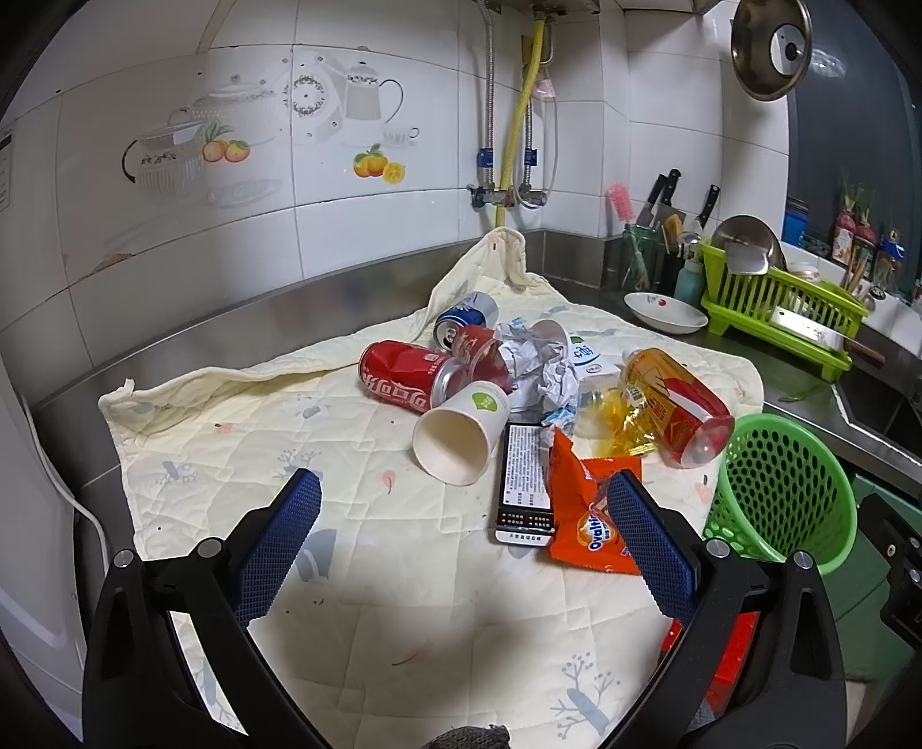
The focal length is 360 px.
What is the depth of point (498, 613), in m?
0.195
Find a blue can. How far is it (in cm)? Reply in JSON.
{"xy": [478, 307], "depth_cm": 50.1}
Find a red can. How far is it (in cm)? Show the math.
Location: (408, 375)
Opposite edges: (403, 407), (419, 346)
Size in the image = sqrt((419 - 403)^2 + (407 - 346)^2) = 63 px
Physical size ≈ 6.6 cm
Depth = focal length * physical size / size in the image = 360 * 6.6 / 63 = 37.7 cm
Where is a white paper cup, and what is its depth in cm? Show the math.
Location: (456, 438)
Opposite edges: (424, 413), (496, 444)
Size in the image = sqrt((496 - 424)^2 + (444 - 413)^2) = 78 px
Physical size ≈ 6.2 cm
Depth = focal length * physical size / size in the image = 360 * 6.2 / 78 = 28.6 cm
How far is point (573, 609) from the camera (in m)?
0.193
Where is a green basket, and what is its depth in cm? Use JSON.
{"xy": [741, 302], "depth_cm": 53.7}
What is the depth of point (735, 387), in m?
0.411
